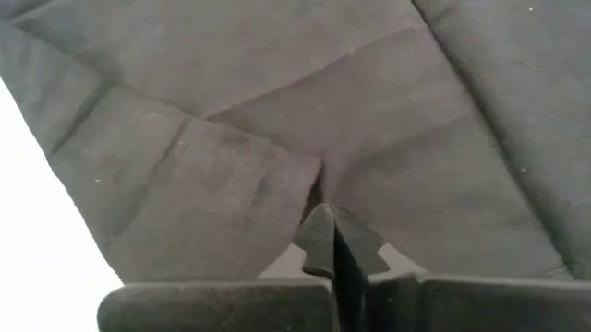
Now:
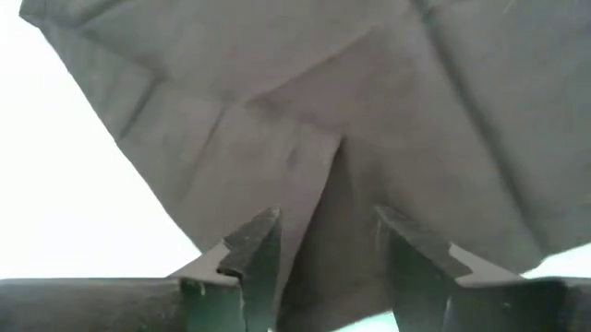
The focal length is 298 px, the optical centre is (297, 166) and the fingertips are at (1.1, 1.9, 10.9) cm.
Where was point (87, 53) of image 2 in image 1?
[21, 48]
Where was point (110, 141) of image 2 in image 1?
[41, 158]
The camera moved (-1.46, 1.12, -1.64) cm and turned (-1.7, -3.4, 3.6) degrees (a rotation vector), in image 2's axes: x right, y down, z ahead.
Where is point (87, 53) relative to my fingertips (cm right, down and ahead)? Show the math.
Same point in image 1: (21, 48)
Lens distortion: small
With the camera's turn undone = (21, 48) rotated by (1.7, 3.4, -3.6) degrees = (43, 60)
Parallax in x = 43 - 87 = -44 px
Pixels from centre = 43 - 297 = -254 px
Depth = (focal length * move right - pixels from centre * move ahead) / parallax = (298 * (-1.46) - (-254) * (-1.64)) / (-44) = (-435.08 - 416.56) / (-44) = -851.64 / (-44) = 19.4 cm
Right of the camera ~ -13.9 cm
Down from the camera ~ -7.5 cm
From the fingertips = (right, down, depth) - fingertips = (-13.9, -7.5, 19.4) - (1.1, 1.9, 10.9) = (-15.0, -9.4, 8.5) cm
Is that point where the fingertips would close? no
